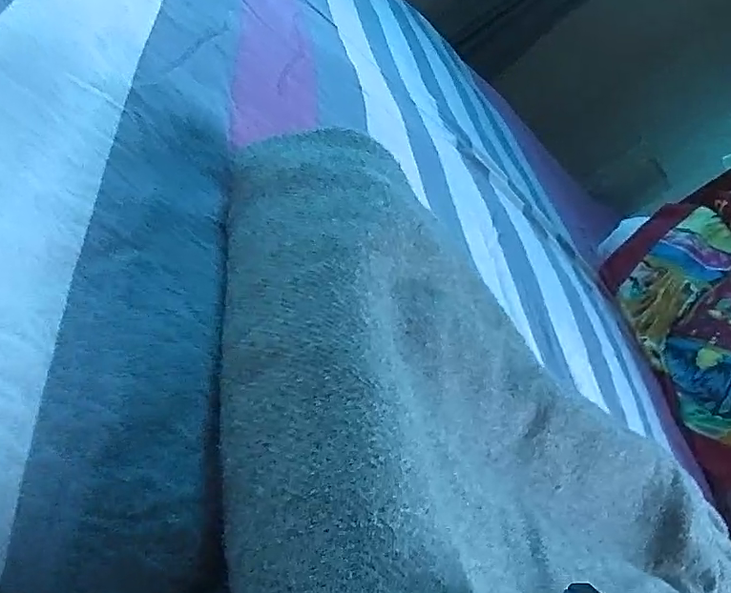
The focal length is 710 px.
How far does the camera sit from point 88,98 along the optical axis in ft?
0.594

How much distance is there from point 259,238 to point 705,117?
1.746 meters

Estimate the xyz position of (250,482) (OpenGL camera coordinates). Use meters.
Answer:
(-0.022, -0.034, -0.128)

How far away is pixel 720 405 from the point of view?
0.768 metres

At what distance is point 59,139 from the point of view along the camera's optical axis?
0.160 metres

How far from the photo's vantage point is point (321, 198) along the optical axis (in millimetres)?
195

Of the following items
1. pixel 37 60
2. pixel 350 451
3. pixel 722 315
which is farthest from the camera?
pixel 722 315

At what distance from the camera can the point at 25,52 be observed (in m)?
0.168

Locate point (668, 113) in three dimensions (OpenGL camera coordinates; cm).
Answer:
(77.0, 50.3, -169.9)

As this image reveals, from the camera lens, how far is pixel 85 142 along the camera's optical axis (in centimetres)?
16.8

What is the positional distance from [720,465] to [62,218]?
0.781 metres

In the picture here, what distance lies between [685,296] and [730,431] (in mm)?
211

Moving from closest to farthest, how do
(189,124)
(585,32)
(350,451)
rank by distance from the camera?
(350,451) < (189,124) < (585,32)

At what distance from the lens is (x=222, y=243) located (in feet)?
0.634

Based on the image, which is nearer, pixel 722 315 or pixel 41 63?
pixel 41 63

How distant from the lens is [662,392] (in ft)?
2.634

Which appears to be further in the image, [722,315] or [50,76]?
[722,315]

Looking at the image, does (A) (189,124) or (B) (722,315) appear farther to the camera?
(B) (722,315)

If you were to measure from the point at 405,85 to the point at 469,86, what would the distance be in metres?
0.399

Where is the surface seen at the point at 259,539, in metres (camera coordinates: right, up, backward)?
(-0.019, -0.042, -0.118)

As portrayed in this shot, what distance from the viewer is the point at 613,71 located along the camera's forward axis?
189.0 centimetres

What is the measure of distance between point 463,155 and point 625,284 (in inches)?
18.00
